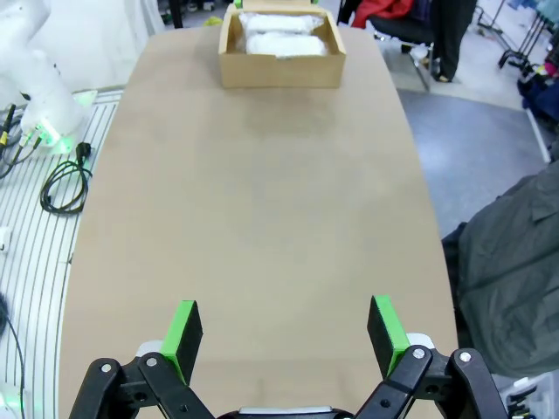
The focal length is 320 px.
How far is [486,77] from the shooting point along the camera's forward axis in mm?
2228

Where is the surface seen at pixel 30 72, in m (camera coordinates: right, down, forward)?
(-0.573, -0.329, 0.510)

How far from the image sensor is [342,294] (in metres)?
0.429

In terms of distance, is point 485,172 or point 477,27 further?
point 477,27

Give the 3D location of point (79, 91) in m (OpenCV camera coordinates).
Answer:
(-1.351, -0.841, 1.721)

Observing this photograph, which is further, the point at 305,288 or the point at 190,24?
the point at 190,24

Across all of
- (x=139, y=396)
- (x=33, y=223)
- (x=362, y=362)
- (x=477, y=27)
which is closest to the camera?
(x=139, y=396)

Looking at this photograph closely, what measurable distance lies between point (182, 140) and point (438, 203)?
57.80 inches

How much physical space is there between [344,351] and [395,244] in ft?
0.588

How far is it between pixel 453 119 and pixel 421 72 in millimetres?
487

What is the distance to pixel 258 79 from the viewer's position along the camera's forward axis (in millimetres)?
594

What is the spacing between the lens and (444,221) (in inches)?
60.47

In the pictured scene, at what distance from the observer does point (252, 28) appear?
60.2cm

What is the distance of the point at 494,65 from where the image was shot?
2.361 metres

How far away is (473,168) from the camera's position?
5.633 ft

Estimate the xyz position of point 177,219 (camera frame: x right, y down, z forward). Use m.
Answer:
(-0.158, 0.005, 0.475)

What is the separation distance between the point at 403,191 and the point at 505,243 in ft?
0.682

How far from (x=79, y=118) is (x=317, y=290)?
76.4 cm

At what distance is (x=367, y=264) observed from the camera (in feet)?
1.477

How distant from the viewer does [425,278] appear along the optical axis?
1.444 feet

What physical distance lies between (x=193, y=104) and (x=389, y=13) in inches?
74.02

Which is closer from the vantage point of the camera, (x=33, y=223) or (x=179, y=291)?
(x=179, y=291)

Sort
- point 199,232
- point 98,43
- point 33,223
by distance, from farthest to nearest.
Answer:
1. point 98,43
2. point 33,223
3. point 199,232
